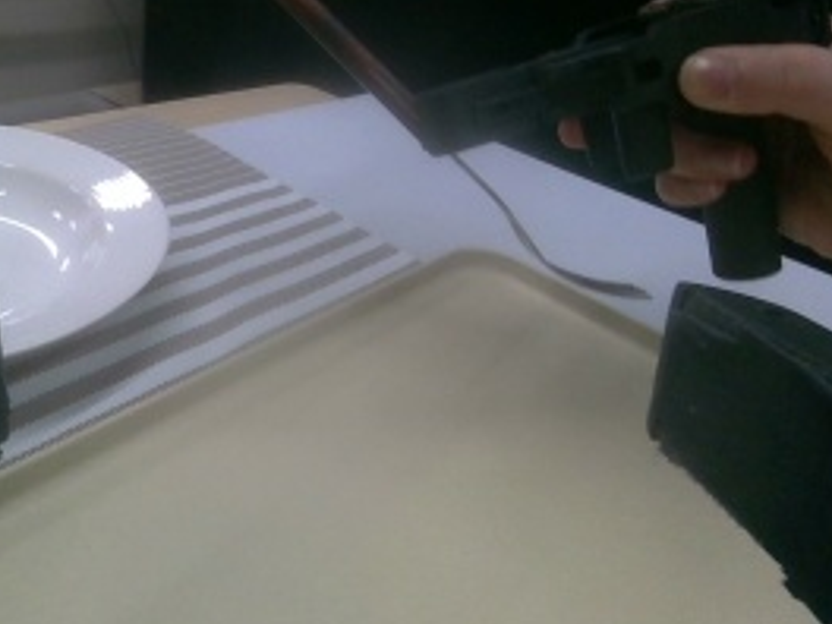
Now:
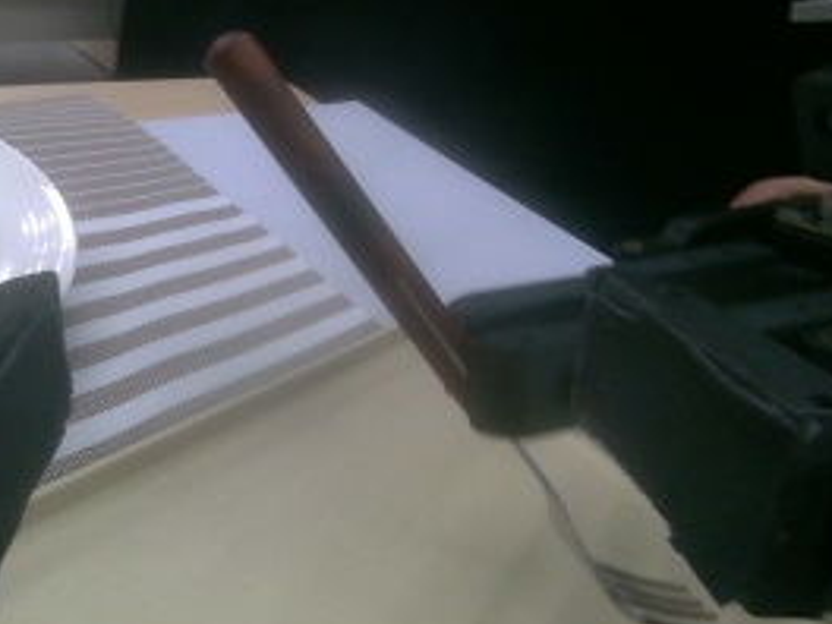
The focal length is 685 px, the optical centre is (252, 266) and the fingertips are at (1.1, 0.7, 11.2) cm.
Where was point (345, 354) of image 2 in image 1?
[394, 284]
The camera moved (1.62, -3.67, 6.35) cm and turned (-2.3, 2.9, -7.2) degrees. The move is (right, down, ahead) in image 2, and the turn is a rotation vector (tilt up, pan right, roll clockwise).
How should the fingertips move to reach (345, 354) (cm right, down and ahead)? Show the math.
Same point in image 1: (394, 284)
Lens distortion: small
Without the rotation = (394, 284) rotated by (2.3, -2.9, 7.2) degrees = (357, 272)
Disparity in y = 272 - 354 = -82 px
Pixels from centre = 272 - 266 = 6 px
Depth = (focal length * move down - pixels from centre * move ahead) / disparity = (685 * (-3.67) - 6 * 6.35) / (-82) = (-2513.95 - 38.1) / (-82) = -2552.05 / (-82) = 31.1 cm
Right of the camera = (x - centre x) * depth / focal length = (345 - 252) * 31.1 / 685 = 4.2 cm
Down from the camera = (y - centre y) * depth / focal length = (354 - 266) * 31.1 / 685 = 4.0 cm
From the fingertips = (right, down, depth) - fingertips = (4.2, 4.0, 31.1) - (1.1, 0.7, 11.2) = (3.1, 3.3, 19.9) cm
Between the fingers? no
